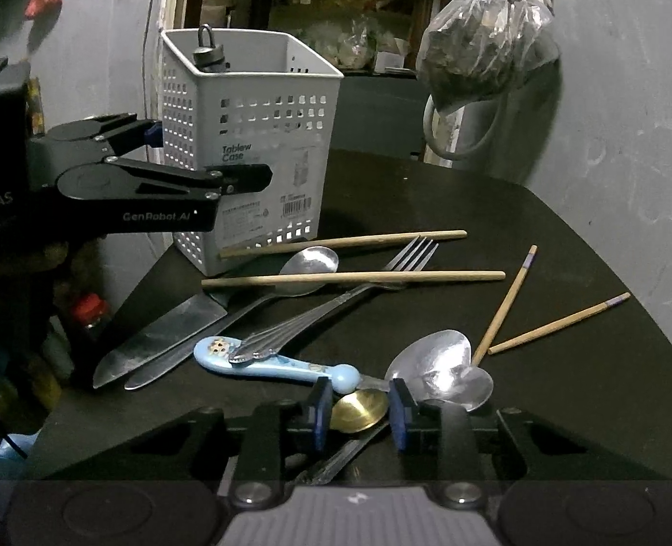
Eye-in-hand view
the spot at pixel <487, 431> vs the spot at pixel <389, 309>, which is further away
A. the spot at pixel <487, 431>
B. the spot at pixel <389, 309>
B
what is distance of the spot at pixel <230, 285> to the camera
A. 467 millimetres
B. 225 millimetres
B
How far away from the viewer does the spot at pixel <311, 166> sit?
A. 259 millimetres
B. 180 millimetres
A
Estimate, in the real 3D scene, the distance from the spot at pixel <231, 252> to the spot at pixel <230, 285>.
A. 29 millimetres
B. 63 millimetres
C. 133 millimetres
A
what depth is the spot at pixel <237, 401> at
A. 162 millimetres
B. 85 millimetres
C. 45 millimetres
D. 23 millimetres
A
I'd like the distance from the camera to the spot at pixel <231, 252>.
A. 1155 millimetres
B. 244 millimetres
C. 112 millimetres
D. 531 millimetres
B
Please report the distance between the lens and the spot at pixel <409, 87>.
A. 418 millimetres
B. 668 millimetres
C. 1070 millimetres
C
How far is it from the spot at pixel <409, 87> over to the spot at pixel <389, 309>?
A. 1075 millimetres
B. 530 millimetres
A
